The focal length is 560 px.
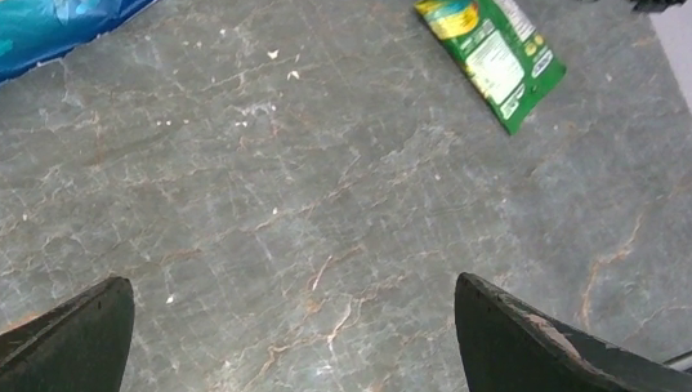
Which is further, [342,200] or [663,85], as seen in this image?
[663,85]

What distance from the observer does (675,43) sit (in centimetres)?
81.7

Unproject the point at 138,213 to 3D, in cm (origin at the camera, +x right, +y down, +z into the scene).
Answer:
(-14.4, 1.2, 37.4)

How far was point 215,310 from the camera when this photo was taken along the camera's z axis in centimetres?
37.8

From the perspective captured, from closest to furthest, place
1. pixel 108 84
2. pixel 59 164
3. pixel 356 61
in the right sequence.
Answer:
pixel 59 164 < pixel 108 84 < pixel 356 61

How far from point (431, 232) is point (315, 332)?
146 mm

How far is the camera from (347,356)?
16.37 inches

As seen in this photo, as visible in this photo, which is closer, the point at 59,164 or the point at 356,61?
the point at 59,164

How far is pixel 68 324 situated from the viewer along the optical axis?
0.102 m

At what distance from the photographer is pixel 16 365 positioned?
0.083m

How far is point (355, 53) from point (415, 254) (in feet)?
0.633

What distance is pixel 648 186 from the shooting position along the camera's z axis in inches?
26.69

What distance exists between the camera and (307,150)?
46.0 centimetres

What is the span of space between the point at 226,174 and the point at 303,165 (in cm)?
6.7

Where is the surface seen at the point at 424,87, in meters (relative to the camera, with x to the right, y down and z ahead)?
(0.074, -0.104, 0.551)

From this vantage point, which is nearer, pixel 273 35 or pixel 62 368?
pixel 62 368

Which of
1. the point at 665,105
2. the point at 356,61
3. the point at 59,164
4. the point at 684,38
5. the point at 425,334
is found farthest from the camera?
the point at 684,38

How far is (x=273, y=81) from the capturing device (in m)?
0.466

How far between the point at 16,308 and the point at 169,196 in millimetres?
123

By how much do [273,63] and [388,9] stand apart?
0.154 meters

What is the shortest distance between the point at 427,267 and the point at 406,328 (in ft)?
0.192

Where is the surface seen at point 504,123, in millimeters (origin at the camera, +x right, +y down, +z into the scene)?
(159, -73, 583)

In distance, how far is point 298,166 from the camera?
45.0 cm
